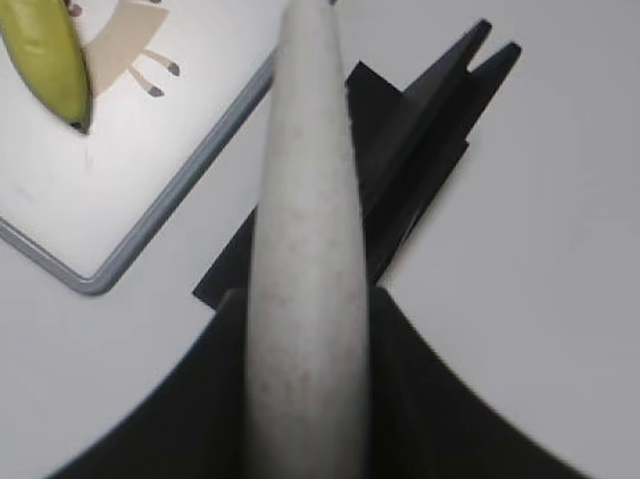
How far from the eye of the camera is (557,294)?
37.6 cm

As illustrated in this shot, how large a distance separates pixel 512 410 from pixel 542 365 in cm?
3.1

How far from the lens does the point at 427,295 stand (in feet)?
1.194

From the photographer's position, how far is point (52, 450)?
331 mm

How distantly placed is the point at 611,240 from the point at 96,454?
36.6 centimetres

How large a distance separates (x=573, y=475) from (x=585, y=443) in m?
0.344

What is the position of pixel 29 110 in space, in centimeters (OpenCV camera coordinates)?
(-14.7, -6.6, 32.8)

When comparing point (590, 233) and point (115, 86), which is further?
point (590, 233)

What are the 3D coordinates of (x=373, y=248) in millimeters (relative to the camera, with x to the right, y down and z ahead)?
(19, 3, 234)

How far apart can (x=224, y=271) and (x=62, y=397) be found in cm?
10.1

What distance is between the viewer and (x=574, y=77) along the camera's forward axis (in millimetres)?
380

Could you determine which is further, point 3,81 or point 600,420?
point 600,420

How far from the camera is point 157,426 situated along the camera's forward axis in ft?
0.253

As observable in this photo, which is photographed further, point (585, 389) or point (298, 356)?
point (585, 389)

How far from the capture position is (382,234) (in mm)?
233

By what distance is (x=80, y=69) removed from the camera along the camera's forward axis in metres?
0.311

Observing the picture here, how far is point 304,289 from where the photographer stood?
0.303 ft

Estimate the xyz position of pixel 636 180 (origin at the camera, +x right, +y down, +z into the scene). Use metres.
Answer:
(0.186, -0.035, 0.385)

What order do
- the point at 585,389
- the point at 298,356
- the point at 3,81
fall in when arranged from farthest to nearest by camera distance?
the point at 585,389 > the point at 3,81 > the point at 298,356

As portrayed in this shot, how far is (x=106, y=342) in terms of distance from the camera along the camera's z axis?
0.336 m

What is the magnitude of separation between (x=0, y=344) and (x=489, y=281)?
259 mm

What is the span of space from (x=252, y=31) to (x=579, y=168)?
0.203m

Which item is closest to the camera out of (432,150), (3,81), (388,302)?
(388,302)
